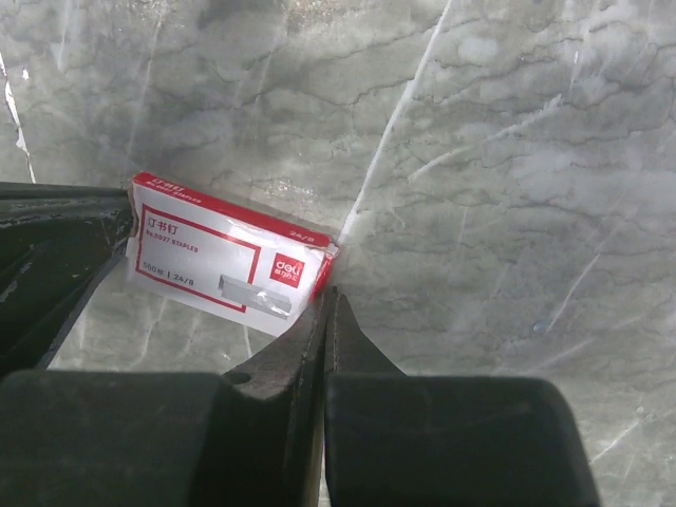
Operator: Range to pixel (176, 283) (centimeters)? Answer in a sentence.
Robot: Pixel (176, 283) appears at a camera distance of 14.9 cm.
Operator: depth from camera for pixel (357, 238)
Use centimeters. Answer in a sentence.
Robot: Looking through the camera, pixel (357, 238) is about 14.0 cm away.
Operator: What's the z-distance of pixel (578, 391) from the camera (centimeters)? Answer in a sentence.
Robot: The depth of pixel (578, 391) is 14.8 cm.
